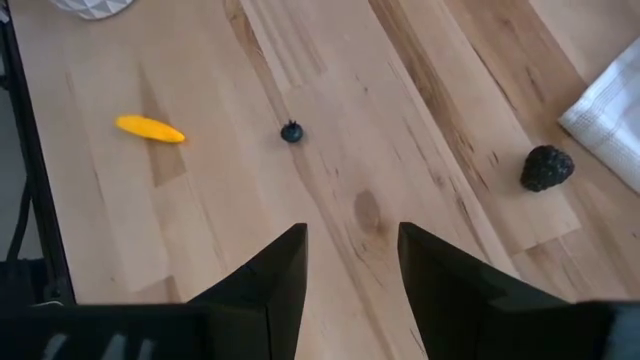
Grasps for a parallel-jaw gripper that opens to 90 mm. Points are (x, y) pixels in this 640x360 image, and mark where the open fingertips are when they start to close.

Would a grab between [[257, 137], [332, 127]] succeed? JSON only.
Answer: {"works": true}

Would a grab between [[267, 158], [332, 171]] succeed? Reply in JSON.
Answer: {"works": false, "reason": "misses"}

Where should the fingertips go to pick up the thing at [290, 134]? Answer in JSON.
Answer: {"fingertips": [[277, 154], [309, 115]]}

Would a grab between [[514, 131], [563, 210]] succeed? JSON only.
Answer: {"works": true}

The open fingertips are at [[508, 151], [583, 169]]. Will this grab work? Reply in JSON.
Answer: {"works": true}

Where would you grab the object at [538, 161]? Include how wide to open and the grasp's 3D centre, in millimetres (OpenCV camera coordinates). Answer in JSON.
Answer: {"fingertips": [[520, 134], [561, 204]], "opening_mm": 46, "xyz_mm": [126, -7, 188]}

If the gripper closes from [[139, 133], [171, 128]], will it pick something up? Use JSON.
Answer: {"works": false, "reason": "too_narrow"}

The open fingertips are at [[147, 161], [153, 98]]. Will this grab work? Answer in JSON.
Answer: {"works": true}

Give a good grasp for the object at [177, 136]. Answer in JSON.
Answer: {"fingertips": [[148, 152], [162, 109]]}

